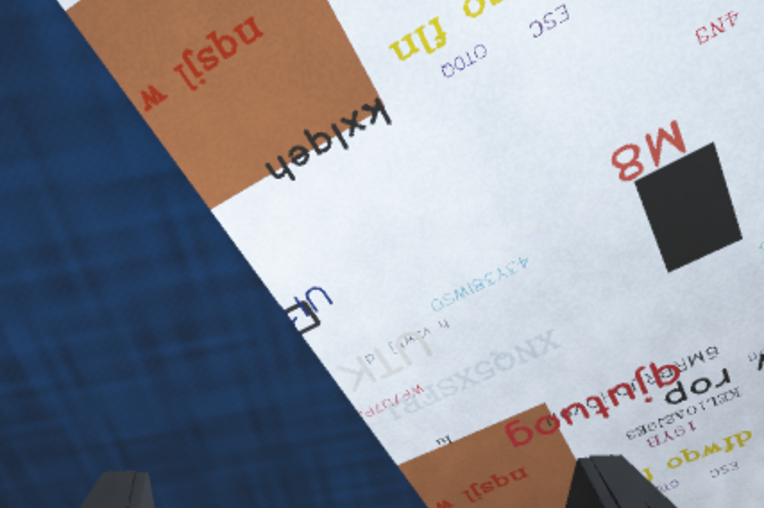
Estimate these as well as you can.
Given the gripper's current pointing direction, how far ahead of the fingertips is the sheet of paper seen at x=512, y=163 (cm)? Roughly 5.3cm.
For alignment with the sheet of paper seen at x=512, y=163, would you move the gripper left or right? Right.
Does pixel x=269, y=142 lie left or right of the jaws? Left.
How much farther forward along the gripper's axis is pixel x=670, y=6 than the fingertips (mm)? Roughly 53mm.
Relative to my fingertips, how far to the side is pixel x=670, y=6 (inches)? 2.1in right.
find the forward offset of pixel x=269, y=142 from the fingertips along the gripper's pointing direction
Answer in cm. Roughly 5.4cm.
